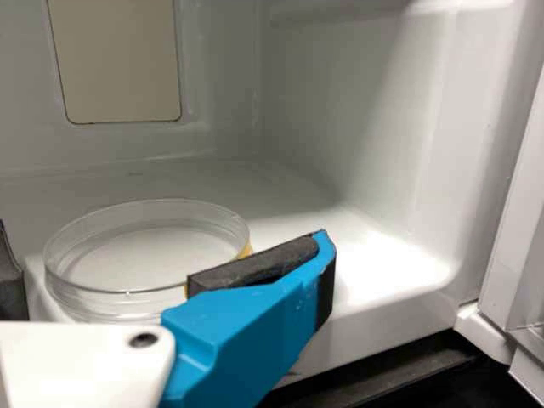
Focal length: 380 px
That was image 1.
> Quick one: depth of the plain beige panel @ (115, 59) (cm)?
33.6cm
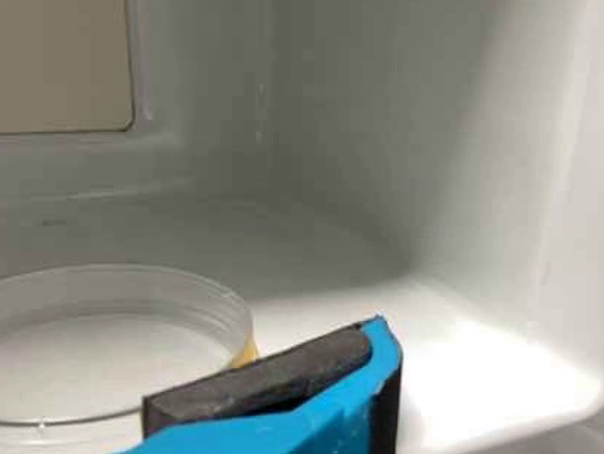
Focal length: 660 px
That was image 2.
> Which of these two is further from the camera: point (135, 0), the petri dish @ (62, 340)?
point (135, 0)
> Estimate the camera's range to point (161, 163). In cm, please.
39.3cm
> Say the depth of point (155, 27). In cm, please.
36.9cm
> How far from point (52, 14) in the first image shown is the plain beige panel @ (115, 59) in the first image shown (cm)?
5.5cm
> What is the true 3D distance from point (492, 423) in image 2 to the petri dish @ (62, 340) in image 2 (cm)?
13.8cm
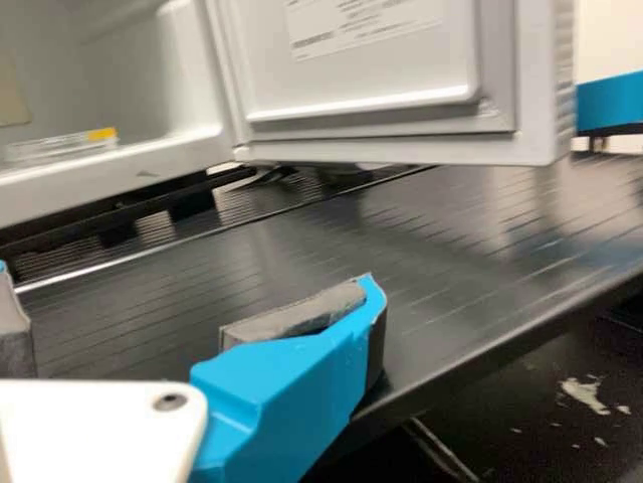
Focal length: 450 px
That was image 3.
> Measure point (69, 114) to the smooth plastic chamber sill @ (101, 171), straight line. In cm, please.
29.0cm
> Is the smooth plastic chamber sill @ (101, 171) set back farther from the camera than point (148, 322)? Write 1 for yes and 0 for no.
1
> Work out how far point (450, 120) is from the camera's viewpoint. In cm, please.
27.9cm
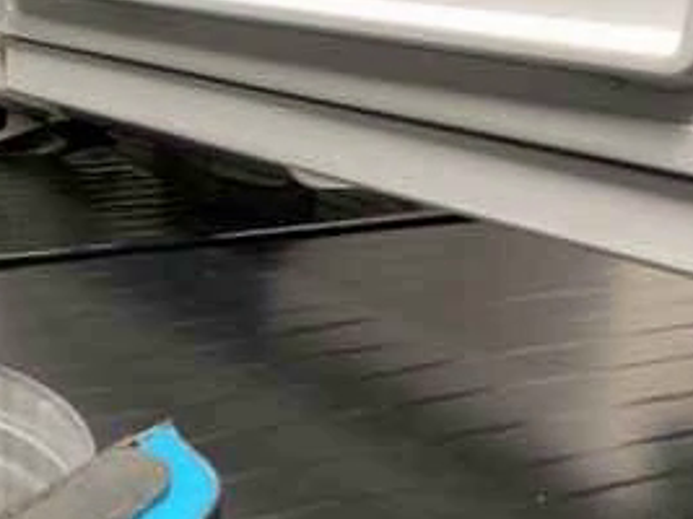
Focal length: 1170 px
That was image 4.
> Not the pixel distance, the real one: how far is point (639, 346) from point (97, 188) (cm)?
21.7cm
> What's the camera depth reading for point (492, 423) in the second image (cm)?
18.8cm
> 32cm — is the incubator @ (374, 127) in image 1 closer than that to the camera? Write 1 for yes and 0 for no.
1
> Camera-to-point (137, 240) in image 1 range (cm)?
22.4cm
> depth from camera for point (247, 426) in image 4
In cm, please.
25.5cm
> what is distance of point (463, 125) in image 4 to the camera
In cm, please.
28.7cm
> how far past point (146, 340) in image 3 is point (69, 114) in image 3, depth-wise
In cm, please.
39.9cm
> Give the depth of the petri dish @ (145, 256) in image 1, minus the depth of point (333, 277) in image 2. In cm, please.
-7.3cm
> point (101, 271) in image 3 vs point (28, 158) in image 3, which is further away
point (28, 158) in image 3
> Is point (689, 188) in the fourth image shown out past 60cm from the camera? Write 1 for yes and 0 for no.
0
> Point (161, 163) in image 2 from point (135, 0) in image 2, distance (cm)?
8.9cm
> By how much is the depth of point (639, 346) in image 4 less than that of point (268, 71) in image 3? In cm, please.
8.6cm
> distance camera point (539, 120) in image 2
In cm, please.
21.1cm
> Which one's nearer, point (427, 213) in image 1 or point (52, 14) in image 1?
point (427, 213) in image 1
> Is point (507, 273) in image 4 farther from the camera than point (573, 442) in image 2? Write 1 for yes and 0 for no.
1
